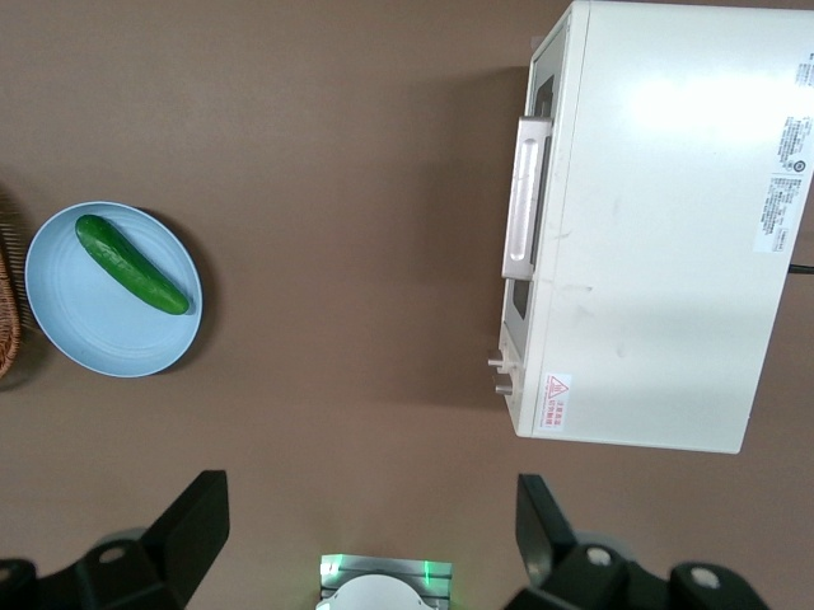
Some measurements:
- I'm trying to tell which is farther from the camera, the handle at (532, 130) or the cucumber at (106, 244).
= cucumber
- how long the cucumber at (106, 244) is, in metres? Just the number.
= 0.164
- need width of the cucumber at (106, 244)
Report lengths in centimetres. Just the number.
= 4.2
